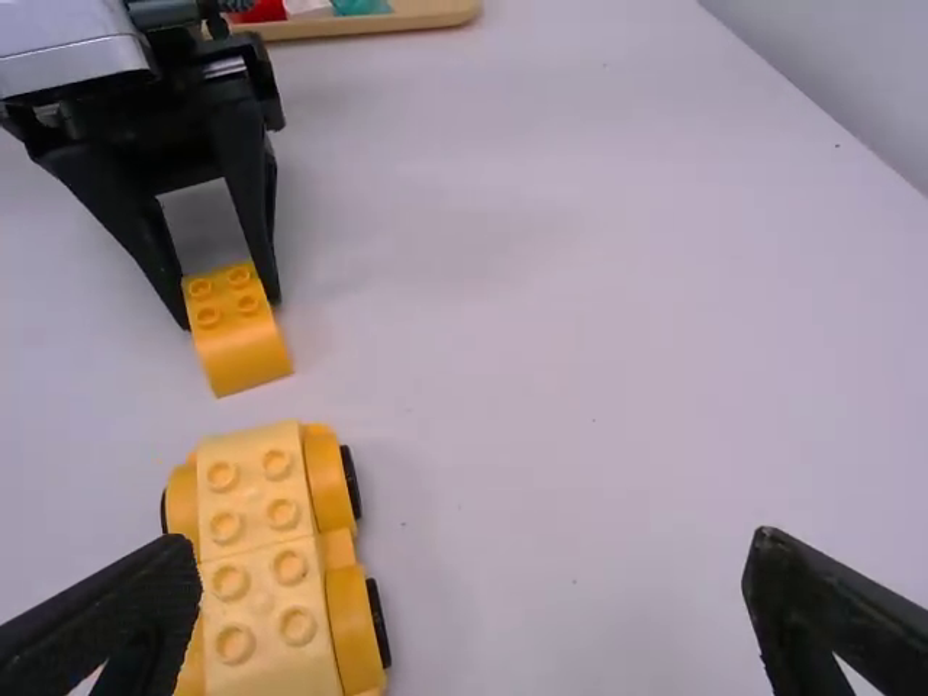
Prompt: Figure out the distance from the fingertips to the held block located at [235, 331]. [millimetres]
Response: 168mm

